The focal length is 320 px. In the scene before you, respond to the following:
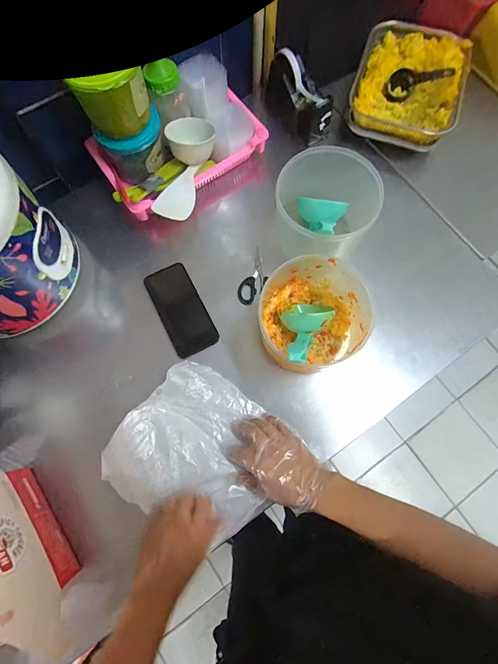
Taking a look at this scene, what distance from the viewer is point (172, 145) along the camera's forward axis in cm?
57.5

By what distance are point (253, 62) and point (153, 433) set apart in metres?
0.778

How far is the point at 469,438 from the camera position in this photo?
131.3cm

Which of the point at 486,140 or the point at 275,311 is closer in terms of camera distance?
the point at 275,311

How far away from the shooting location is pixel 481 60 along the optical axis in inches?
28.02

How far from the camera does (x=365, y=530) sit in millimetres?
394

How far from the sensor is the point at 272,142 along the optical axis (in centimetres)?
74.3

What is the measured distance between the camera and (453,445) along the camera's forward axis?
130.4cm

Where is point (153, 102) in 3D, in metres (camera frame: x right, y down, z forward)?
(-0.162, -0.391, 0.548)

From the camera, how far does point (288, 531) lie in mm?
512

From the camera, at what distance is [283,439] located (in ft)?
1.593

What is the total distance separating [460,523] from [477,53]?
1.486 meters

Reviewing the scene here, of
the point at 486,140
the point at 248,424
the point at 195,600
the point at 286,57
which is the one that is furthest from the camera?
the point at 195,600

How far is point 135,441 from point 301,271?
37.6 cm

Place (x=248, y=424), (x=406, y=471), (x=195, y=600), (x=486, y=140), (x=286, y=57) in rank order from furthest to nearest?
(x=406, y=471) > (x=195, y=600) > (x=486, y=140) > (x=286, y=57) > (x=248, y=424)

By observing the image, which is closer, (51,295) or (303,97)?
(51,295)

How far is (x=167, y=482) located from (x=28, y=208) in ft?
1.470

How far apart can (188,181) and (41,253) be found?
0.279 m

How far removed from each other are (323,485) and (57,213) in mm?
735

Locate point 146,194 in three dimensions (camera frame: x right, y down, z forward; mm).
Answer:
(-183, -244, 573)

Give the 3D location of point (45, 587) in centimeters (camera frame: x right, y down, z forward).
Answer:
(-25.6, 32.1, 40.5)

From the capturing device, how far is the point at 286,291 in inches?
21.65

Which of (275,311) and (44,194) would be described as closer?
(275,311)
